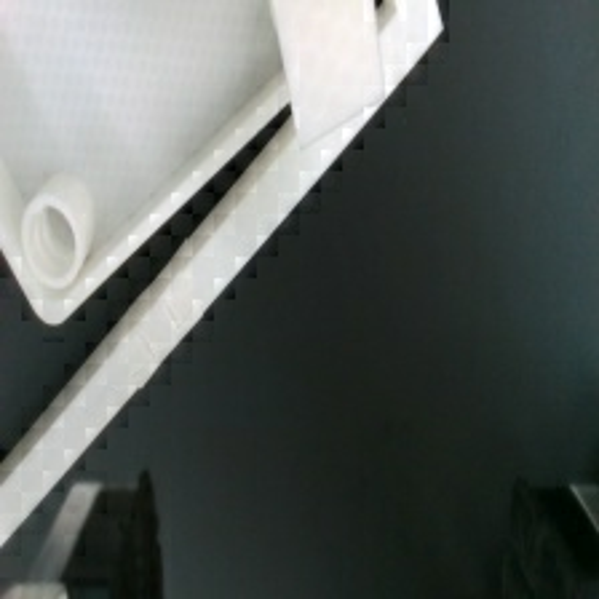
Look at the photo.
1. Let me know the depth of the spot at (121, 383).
27.2 cm
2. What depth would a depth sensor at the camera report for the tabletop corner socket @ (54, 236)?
26.1 cm
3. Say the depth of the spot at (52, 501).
32.5 cm
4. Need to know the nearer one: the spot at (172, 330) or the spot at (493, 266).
the spot at (172, 330)
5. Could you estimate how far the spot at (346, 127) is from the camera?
24.8 cm
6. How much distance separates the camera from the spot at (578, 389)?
35.4 cm
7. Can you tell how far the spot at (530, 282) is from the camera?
32.2 cm
